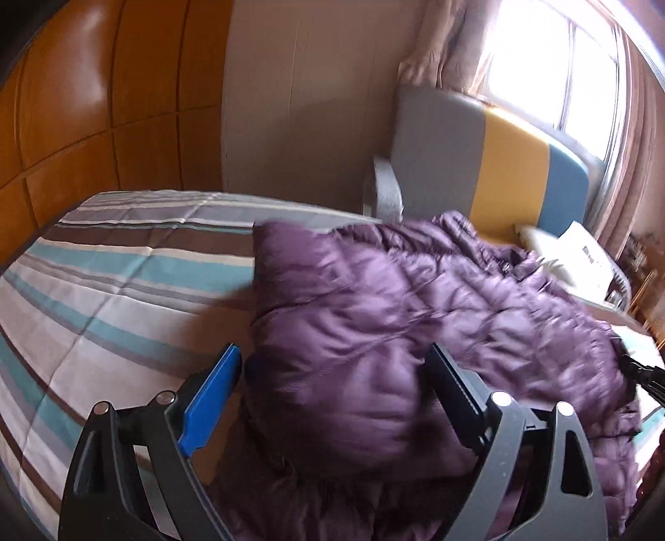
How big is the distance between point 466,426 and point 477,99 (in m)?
1.24

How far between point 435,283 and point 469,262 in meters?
0.07

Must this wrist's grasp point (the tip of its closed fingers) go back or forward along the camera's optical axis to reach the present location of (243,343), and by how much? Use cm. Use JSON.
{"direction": "forward", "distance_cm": 4.9}

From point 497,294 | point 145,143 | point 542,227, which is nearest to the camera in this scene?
point 497,294

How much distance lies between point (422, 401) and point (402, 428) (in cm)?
1.6

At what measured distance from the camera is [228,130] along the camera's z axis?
1198 mm

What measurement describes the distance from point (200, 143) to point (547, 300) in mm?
1462

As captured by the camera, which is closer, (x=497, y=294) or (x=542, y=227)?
(x=497, y=294)

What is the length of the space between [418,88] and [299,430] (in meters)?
1.10

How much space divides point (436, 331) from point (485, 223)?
997 mm

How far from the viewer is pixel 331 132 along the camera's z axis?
1.13 m

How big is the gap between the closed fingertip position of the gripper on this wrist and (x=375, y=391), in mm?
42

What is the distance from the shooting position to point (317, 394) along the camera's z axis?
3.58 inches

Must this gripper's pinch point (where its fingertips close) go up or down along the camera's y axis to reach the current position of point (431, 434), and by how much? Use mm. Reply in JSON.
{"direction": "down", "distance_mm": 27}

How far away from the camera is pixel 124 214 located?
1.031ft

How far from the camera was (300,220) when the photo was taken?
0.33 m

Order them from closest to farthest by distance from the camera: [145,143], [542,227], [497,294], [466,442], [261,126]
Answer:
[466,442] → [497,294] → [145,143] → [542,227] → [261,126]

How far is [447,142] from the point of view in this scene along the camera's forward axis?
2.631ft

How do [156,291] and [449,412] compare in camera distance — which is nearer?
[449,412]

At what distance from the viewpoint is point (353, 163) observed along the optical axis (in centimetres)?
119.9

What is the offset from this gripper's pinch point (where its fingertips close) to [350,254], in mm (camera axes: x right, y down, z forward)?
(13, -51, 51)

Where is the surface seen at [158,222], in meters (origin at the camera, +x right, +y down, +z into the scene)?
(-0.248, -0.079, 0.293)

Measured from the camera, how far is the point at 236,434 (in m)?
0.12

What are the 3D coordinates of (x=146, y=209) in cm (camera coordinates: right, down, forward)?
(-30.6, -11.3, 32.6)

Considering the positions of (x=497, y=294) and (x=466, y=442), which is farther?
(x=497, y=294)

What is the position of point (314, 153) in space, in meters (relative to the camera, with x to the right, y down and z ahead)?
(-0.096, -0.643, 1.207)

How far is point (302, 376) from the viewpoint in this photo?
9.8cm
